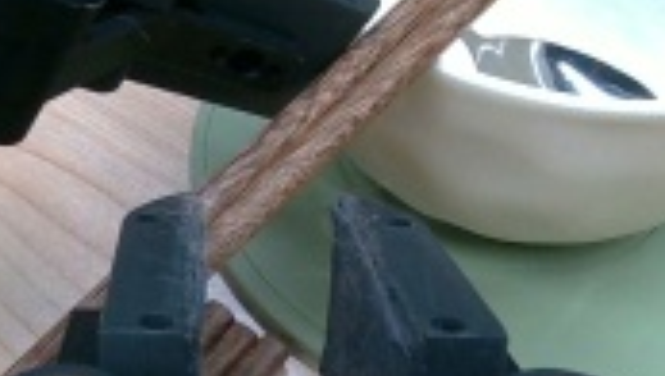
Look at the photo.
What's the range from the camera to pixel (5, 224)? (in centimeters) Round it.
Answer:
21cm
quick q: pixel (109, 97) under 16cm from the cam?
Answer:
No
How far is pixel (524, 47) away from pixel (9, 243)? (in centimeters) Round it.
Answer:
13cm
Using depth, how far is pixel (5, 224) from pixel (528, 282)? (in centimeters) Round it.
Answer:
13cm
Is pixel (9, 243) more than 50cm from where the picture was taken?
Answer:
No
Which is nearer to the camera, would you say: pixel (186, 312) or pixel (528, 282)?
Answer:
Pixel (186, 312)
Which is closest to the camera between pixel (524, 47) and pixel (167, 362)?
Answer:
Pixel (167, 362)
